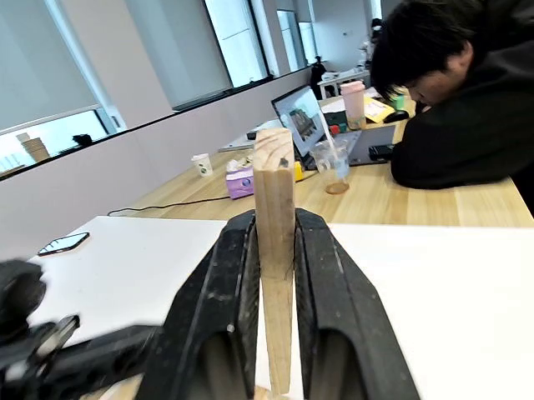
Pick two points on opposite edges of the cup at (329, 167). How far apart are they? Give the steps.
True span ≈ 7.8 cm
Edges: (317, 168), (348, 166)
Apparent span = √((348 − 317)² + (168 − 166)²) = 31 px
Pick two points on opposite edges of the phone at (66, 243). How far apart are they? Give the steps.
True span ≈ 16.7 cm
Edges: (39, 250), (86, 238)
Apparent span = √((86 − 39)² + (250 − 238)²) = 49 px
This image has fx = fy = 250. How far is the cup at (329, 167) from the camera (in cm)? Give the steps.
Distance from the camera = focal length × true span ÷ apparent span = 250 × 7.8 ÷ 31 = 62.9 cm
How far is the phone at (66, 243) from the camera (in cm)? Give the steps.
Distance from the camera = focal length × true span ÷ apparent span = 250 × 16.7 ÷ 49 = 85.2 cm
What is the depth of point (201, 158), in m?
1.142
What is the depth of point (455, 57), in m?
0.523
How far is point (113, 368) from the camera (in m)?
0.145
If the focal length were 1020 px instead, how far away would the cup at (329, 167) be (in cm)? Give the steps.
Distance from the camera = focal length × true span ÷ apparent span = 1020 × 7.8 ÷ 31 = 256.6 cm
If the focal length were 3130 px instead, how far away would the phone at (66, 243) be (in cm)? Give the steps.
Distance from the camera = focal length × true span ÷ apparent span = 3130 × 16.7 ÷ 49 = 1066.8 cm
